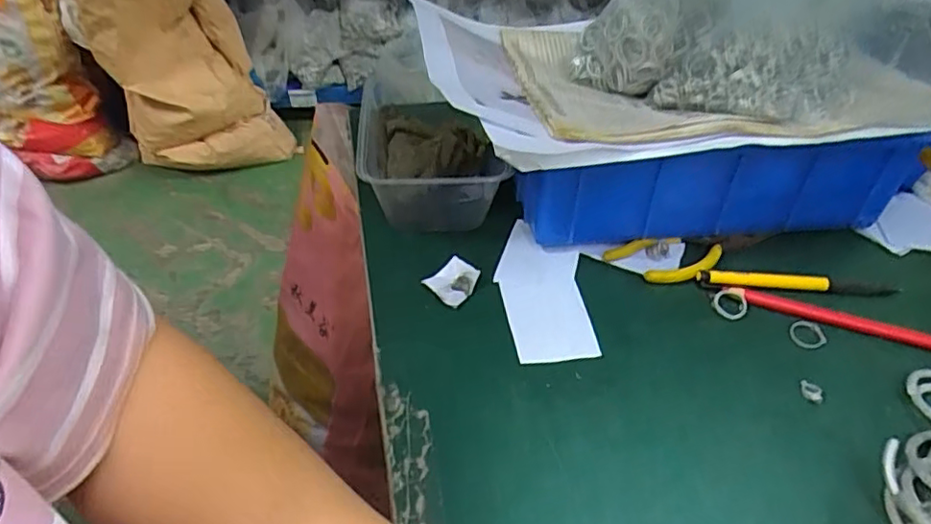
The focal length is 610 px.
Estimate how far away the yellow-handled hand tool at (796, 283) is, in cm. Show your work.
Opposite edges: (698, 276), (898, 289)
Actual size across the view: about 13.8 cm
Size in the image = sqrt((898 - 698)^2 + (289 - 276)^2) = 200 px
Distance from the camera = focal length * actual size / size in the image = 610 * 13.8 / 200 = 42.1 cm
